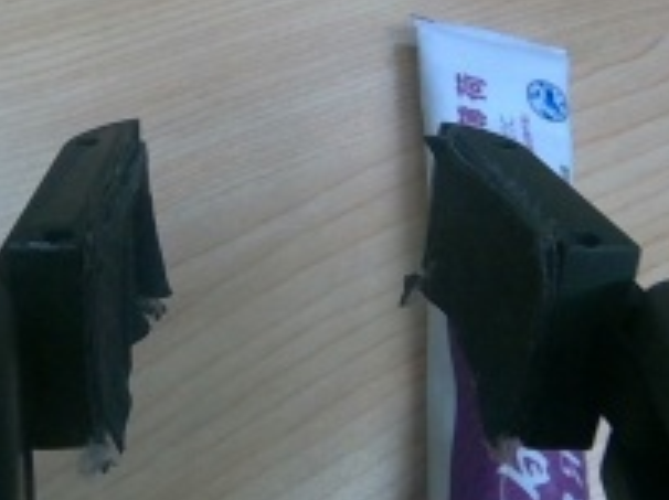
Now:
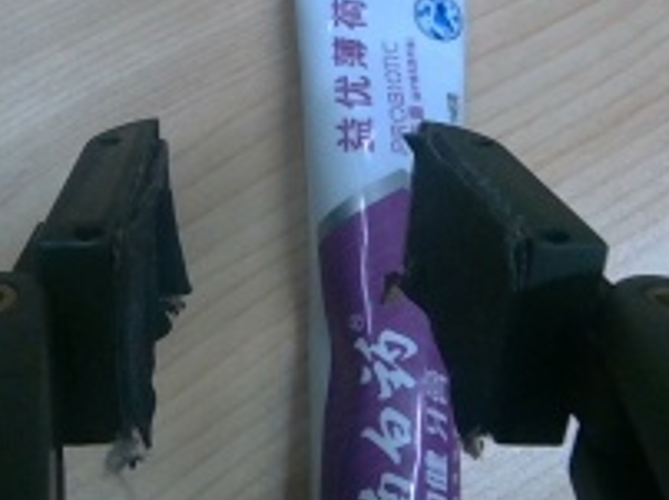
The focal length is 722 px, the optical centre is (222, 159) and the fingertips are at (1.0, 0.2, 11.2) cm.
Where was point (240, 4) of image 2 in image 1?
[363, 76]
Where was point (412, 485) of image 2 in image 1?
out of view
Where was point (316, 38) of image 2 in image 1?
[441, 104]
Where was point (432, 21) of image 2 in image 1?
[542, 103]
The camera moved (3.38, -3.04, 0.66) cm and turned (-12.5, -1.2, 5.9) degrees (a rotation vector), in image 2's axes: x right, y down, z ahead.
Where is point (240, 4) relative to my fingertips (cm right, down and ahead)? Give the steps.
Same point in image 1: (363, 76)
Lens distortion: small
With the camera's turn undone = (363, 76) rotated by (12.5, 1.2, -5.9) degrees = (369, -107)
Parallax in x = 369 − 240 = 129 px
Pixels from centre = 369 − 222 = 147 px
Depth = (focal length × move right − pixels from centre × move ahead) / parallax = (722 × 3.38 − 147 × 0.66) / 129 = (2440.36 − 97.02) / 129 = 2343.34 / 129 = 18.2 cm
Right of the camera = (x − centre x) × depth / focal length = (240 − 222) × 18.2 / 722 = 0.5 cm
Down from the camera = (y − centre y) × depth / focal length = (4 − 159) × 18.2 / 722 = -3.9 cm
From the fingertips = (right, down, depth) − fingertips = (0.5, -3.9, 18.2) − (1.0, 0.2, 11.2) = (-0.5, -4.1, 7.0) cm
Between the fingers? no
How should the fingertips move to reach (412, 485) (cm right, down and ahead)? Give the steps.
Same point in image 1: out of view, so can't triangulate
Depth ≈ 13.6 cm
Right of the camera = (x − centre x) × depth / focal length = (412 − 222) × 13.6 / 722 = 3.6 cm
Down from the camera = (y − centre y) × depth / focal length = (485 − 159) × 13.6 / 722 = 6.1 cm
From the fingertips = (right, down, depth) − fingertips = (3.6, 6.1, 13.6) − (1.0, 0.2, 11.2) = (2.6, 5.9, 2.4) cm
Between the fingers? no
